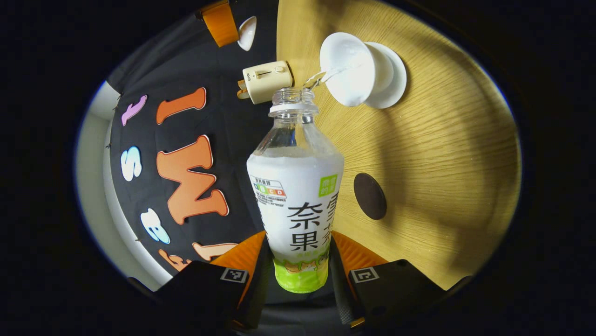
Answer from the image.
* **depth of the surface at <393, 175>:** 6 inches
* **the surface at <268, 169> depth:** 3 inches
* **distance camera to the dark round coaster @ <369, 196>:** 9 inches
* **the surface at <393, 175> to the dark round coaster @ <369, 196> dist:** 3 inches
